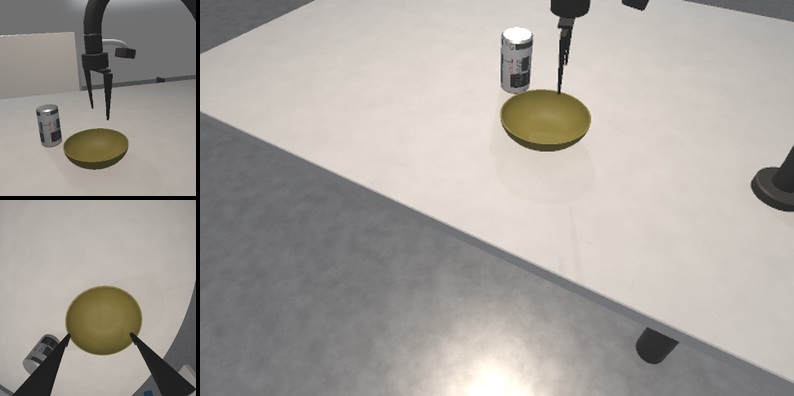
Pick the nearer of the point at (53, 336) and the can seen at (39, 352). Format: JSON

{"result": "can seen at (39, 352)"}

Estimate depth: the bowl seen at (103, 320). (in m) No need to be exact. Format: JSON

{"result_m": 0.27}

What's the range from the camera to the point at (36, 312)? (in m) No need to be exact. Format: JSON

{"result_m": 0.27}

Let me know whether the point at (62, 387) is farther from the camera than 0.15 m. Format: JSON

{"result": true}

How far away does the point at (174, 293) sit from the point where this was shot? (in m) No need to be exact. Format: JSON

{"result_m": 0.26}

